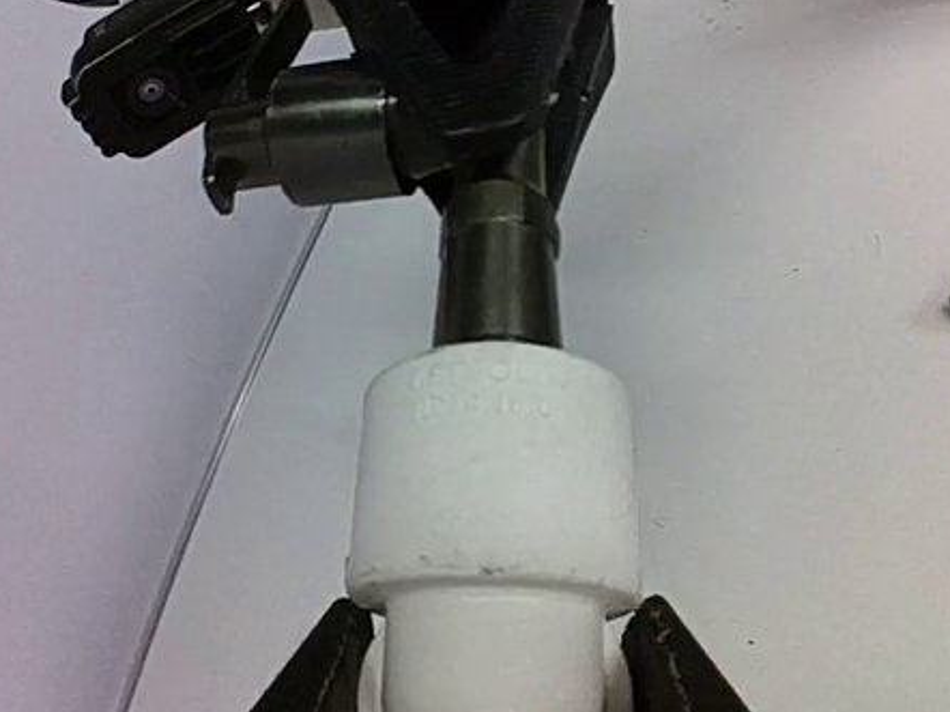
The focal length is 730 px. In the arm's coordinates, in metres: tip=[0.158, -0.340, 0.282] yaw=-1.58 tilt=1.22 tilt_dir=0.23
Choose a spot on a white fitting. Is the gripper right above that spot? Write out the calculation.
White fitting: at (495, 553)
Spot straight below the gripper: (510, 622)
Error right in the picture ≈ 0.013 m (measured in the arm's xy plane; from this camera angle, the point appears left of the landing spot)
Error up in the picture ≈ 0.002 m
Picture right, in the arm's axes = (cos(yaw), sin(yaw)) = (cos(-1.58), sin(-1.58)) = (-0.009, -1.000)
Picture up, in the arm's axes = (-sin(yaw), cos(yaw)) = (1.000, -0.009)
Move = error right · picture right + error up · picture up = 0.013 · (-0.009, -1.000) + 0.002 · (1.000, -0.009) = (0.002, -0.013) m
Goal = tip + move = (0.158, -0.340) + (0.002, -0.013) = (0.160, -0.353) m
Length of the move = √(0.002² + (-0.013)²) = 0.013 m
Lined up (within 0.02 m)? 0.013 < 0.02, so yes
